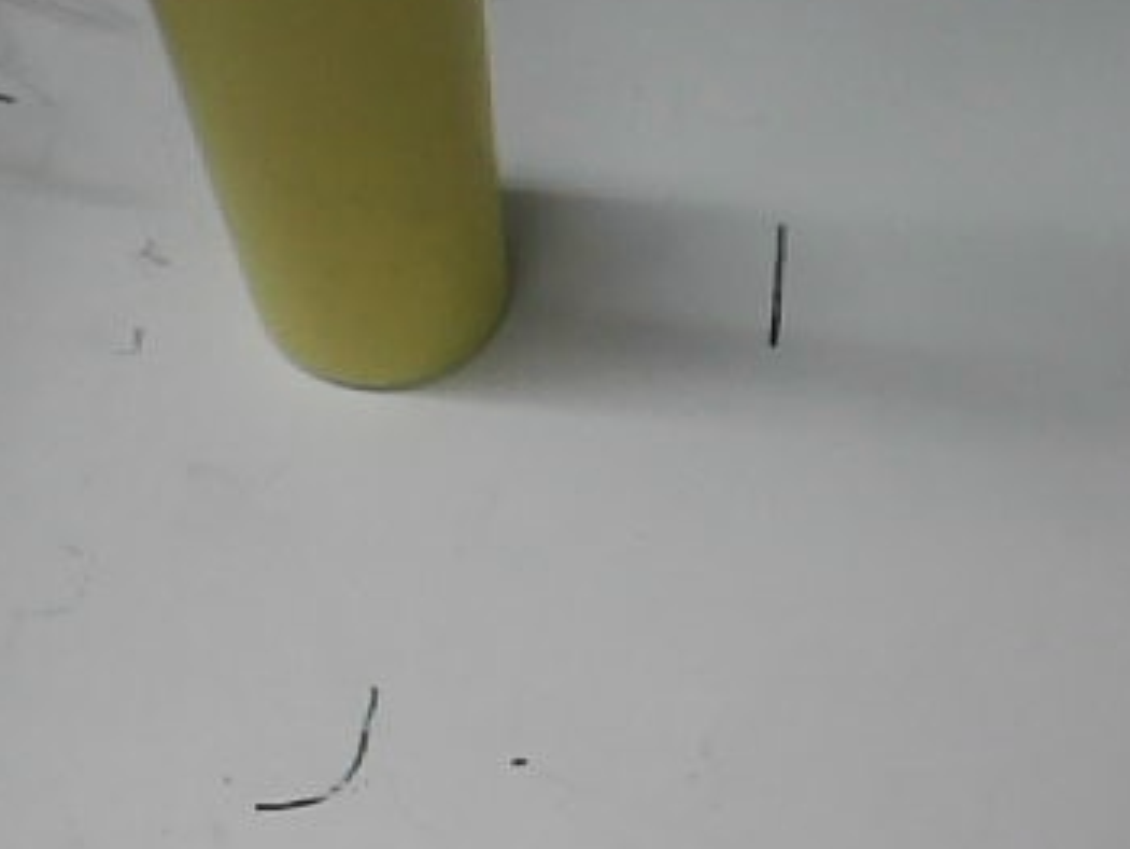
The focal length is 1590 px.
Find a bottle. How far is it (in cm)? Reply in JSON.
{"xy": [321, 20], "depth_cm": 28.4}
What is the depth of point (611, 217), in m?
0.417
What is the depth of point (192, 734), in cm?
35.0
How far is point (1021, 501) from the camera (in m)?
0.393
